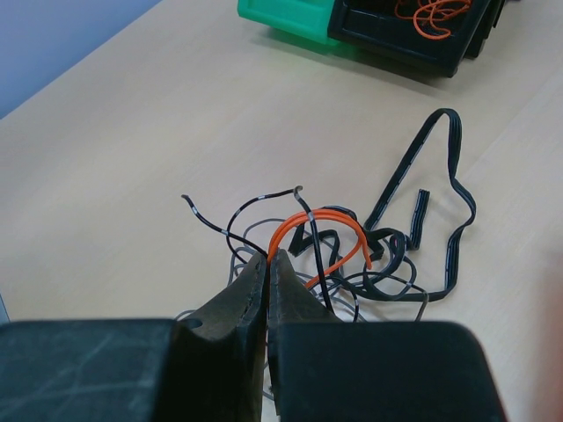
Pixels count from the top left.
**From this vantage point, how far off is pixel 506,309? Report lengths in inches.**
7.8 in

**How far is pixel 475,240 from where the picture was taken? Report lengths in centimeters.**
22.2 cm

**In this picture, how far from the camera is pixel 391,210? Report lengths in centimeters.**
24.7 cm

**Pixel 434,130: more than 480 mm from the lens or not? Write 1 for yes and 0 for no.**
0

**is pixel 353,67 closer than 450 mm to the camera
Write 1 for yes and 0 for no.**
1

